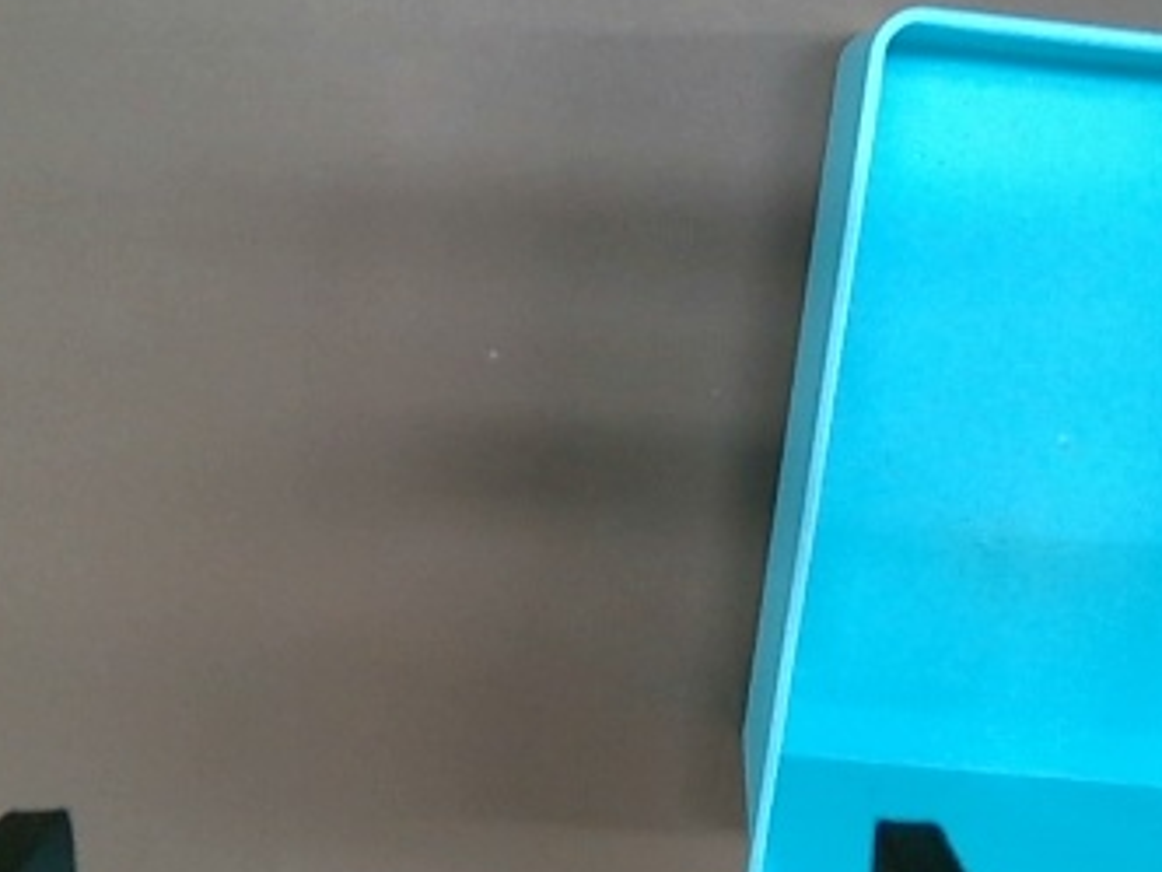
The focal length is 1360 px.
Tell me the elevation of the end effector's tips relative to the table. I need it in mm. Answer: 372 mm
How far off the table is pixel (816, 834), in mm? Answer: 52 mm
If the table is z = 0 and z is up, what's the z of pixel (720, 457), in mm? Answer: 0 mm
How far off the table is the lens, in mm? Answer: 515 mm
